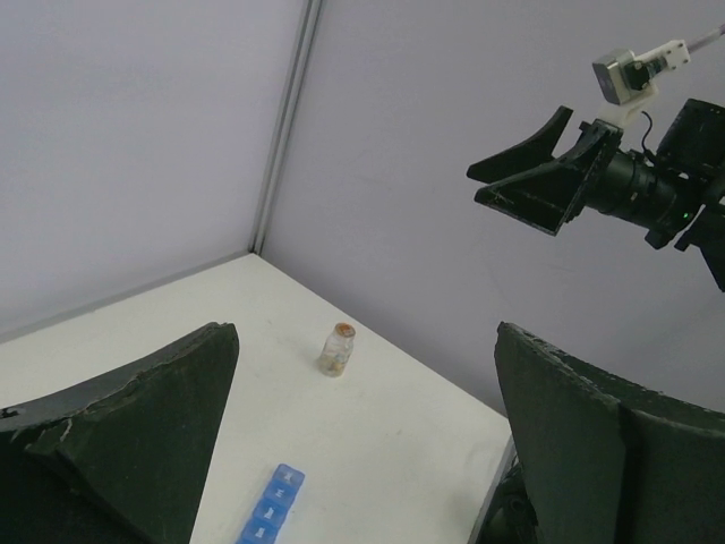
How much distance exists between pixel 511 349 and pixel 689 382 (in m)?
0.815

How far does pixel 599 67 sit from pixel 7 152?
2.253 ft

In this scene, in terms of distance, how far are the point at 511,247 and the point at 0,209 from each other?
799 mm

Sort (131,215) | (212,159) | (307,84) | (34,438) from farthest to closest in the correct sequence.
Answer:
(307,84), (212,159), (131,215), (34,438)

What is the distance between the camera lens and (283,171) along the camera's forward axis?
40.39 inches

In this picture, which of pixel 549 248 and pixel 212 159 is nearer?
pixel 549 248

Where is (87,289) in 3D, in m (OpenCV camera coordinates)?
(-0.483, 0.023, 0.772)

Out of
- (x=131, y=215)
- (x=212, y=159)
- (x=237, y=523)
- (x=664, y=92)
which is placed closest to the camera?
(x=237, y=523)

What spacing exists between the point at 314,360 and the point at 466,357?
0.326 metres

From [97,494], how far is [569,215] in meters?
0.414

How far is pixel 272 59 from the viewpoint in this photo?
0.868 m

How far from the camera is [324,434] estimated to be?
0.703 meters

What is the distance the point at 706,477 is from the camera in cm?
5.5

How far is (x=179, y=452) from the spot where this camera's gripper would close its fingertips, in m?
0.067

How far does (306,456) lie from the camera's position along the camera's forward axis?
0.659 meters

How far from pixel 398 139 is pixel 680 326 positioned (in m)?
0.593

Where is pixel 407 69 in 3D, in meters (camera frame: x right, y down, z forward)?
(0.082, -0.384, 0.821)

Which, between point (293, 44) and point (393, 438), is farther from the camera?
point (293, 44)

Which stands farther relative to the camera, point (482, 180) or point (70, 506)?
point (482, 180)

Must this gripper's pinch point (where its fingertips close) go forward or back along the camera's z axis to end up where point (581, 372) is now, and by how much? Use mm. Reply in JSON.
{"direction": "back", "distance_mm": 52}

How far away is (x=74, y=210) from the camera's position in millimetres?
679

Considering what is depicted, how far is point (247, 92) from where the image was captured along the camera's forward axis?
0.856 m

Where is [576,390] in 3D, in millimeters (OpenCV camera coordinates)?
(43, 23, 89)

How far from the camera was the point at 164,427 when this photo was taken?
0.099 m

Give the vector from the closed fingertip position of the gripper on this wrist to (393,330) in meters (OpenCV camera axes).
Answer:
(0.069, 0.103, 0.854)

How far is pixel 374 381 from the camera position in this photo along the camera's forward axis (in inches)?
33.12

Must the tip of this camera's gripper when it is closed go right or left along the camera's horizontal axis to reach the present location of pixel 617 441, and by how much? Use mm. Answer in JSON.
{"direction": "right", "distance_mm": 43}
